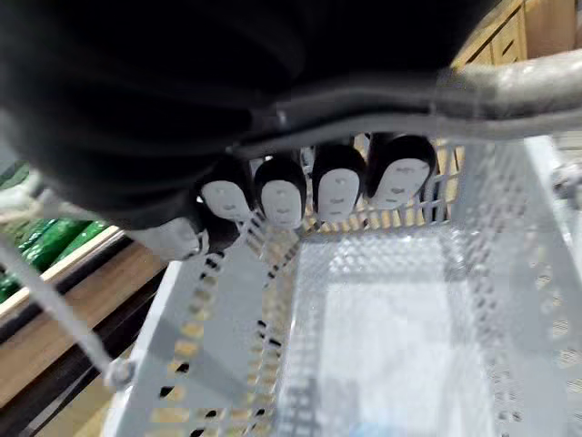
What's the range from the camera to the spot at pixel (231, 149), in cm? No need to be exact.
About 7 cm.

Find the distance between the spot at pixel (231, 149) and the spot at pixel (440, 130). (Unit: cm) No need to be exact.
About 5 cm.

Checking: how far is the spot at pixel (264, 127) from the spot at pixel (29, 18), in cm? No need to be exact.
About 4 cm.

